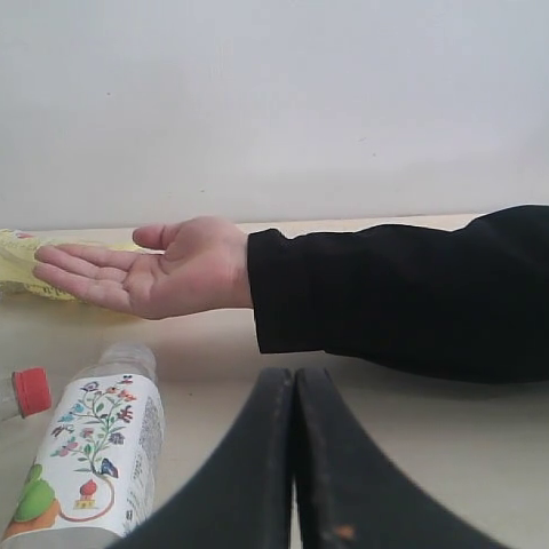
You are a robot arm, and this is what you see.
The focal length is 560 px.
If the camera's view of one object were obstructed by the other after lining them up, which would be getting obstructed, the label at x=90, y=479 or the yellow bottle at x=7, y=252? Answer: The yellow bottle
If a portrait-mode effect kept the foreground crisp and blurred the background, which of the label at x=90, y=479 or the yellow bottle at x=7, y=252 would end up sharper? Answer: The label
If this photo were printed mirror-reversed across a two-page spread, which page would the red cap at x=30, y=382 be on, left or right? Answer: Right
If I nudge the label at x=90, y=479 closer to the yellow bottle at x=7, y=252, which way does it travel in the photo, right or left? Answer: Left
